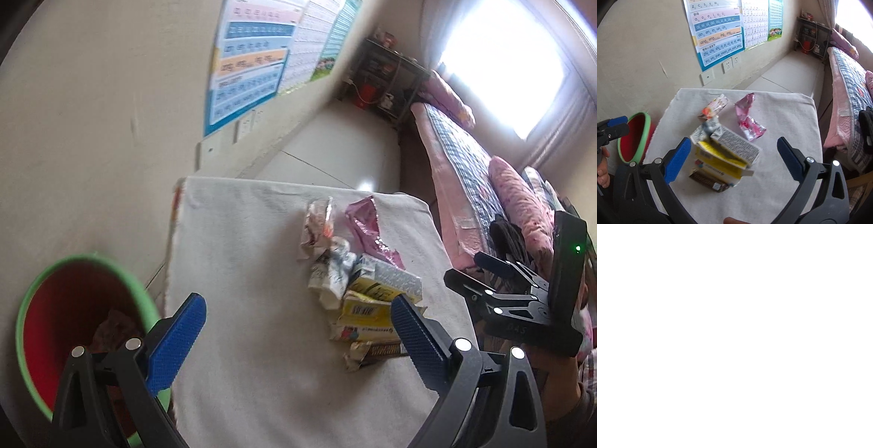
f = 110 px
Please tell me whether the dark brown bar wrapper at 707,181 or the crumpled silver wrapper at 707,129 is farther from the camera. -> crumpled silver wrapper
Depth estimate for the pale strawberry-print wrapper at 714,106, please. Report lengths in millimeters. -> 282
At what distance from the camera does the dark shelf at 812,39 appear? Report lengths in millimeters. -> 1288
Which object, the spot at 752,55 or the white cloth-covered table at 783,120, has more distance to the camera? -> spot at 752,55
